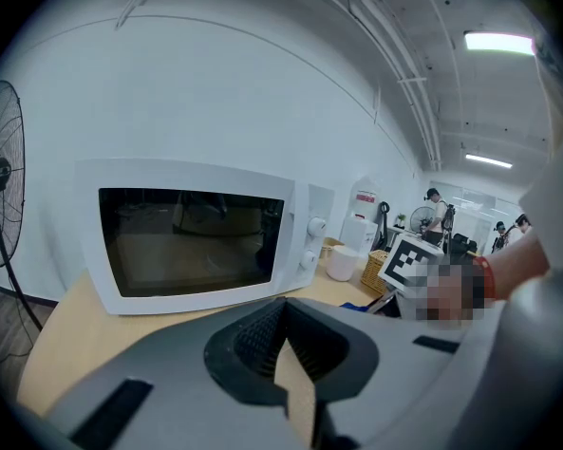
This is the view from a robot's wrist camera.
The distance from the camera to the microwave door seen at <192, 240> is 19 cm.
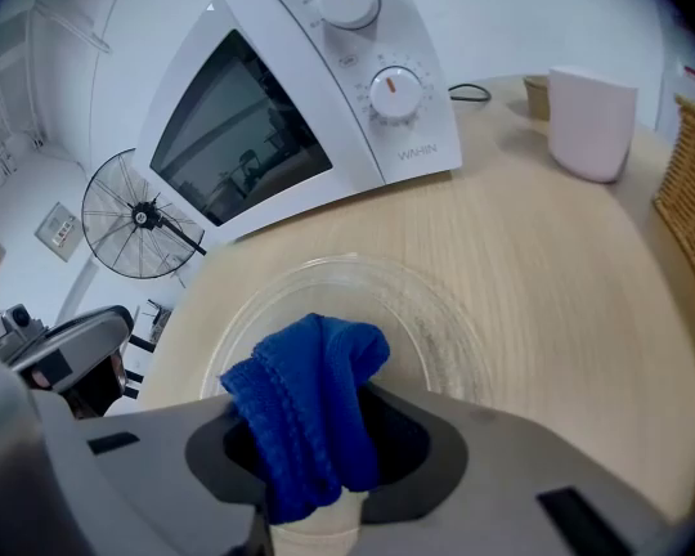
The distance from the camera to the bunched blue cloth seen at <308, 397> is 7 cm.
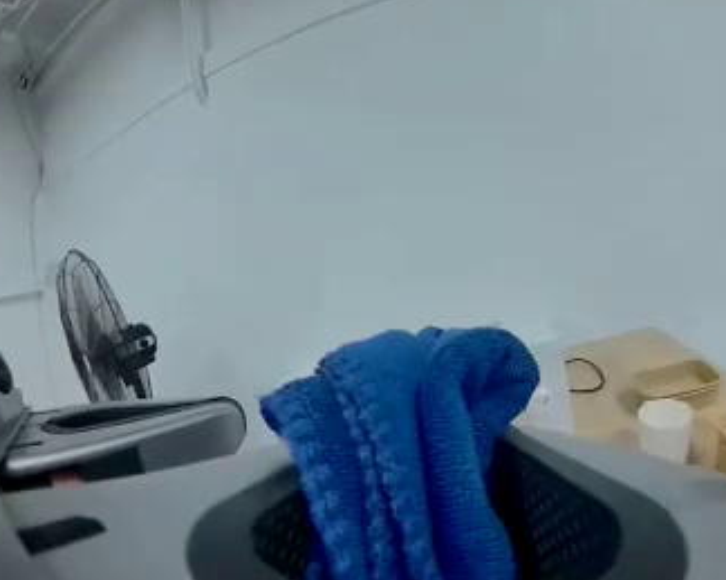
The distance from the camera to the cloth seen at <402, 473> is 7 cm.
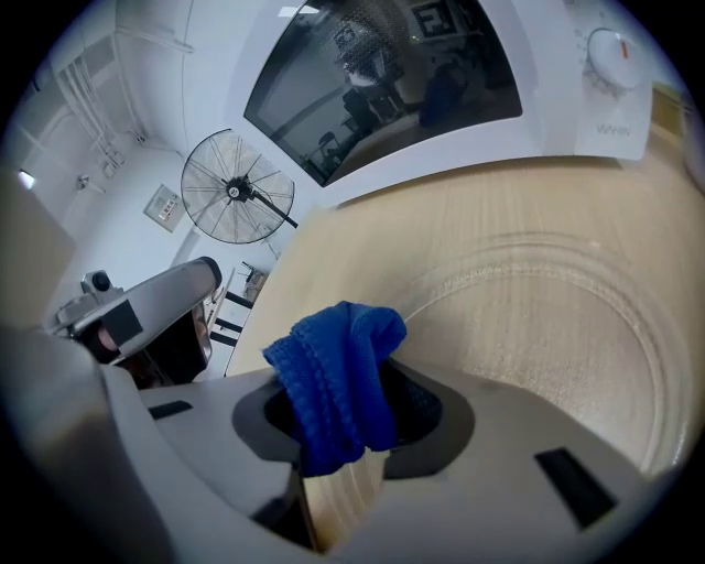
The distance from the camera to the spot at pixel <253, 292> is 218 cm.
